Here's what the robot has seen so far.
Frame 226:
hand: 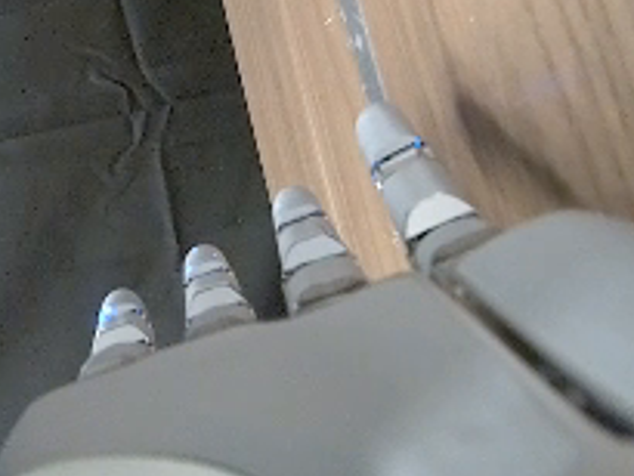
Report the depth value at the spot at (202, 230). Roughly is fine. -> approximately 55 centimetres
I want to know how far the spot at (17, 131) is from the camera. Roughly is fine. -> approximately 51 centimetres
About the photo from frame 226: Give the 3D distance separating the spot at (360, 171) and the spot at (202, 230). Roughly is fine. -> approximately 26 centimetres
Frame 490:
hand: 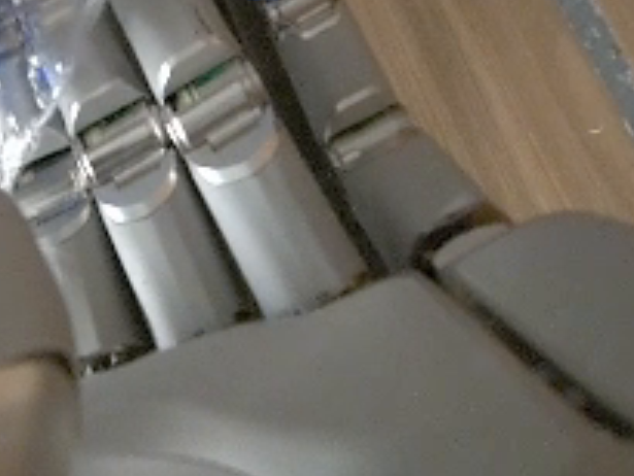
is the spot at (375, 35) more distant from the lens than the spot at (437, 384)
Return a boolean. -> true
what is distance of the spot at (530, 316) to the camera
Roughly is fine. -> approximately 8 centimetres
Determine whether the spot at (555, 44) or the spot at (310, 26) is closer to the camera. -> the spot at (310, 26)
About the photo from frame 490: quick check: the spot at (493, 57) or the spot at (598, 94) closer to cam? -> the spot at (598, 94)
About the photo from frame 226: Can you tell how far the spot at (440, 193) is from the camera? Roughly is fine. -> approximately 13 centimetres
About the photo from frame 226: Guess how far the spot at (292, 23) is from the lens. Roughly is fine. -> approximately 36 centimetres
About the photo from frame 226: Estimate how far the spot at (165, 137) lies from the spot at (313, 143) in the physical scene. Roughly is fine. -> approximately 22 centimetres
